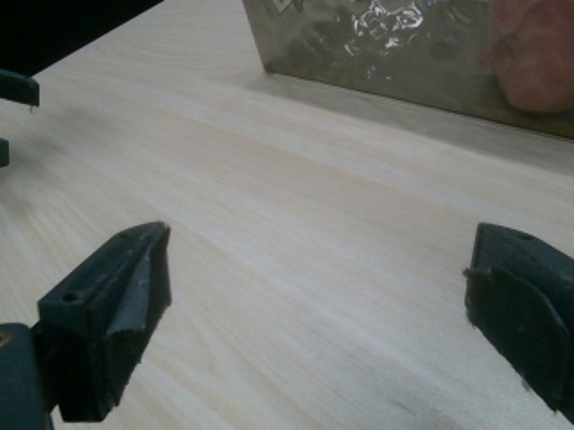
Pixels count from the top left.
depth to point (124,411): 163 millimetres
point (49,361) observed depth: 61 millimetres
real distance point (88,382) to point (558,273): 85 millimetres
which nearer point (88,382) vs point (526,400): point (88,382)
